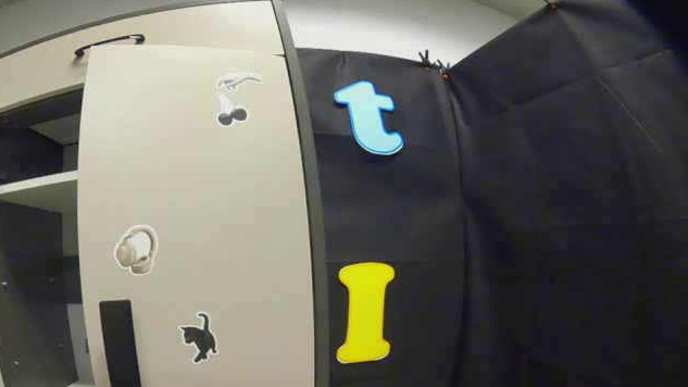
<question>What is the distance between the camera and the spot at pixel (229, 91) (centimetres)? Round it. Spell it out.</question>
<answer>Forty-two centimetres</answer>
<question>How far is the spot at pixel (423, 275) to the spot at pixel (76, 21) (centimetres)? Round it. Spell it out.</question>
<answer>One hundred seventy-five centimetres</answer>
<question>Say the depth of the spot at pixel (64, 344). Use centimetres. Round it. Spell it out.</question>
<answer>Forty-eight centimetres</answer>
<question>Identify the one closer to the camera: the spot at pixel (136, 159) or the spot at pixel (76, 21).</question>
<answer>The spot at pixel (136, 159)</answer>
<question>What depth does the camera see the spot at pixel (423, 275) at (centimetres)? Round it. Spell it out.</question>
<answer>One hundred four centimetres</answer>
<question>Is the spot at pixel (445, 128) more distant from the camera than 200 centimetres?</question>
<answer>No</answer>
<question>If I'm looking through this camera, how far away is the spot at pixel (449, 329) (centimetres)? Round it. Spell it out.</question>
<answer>One hundred four centimetres</answer>
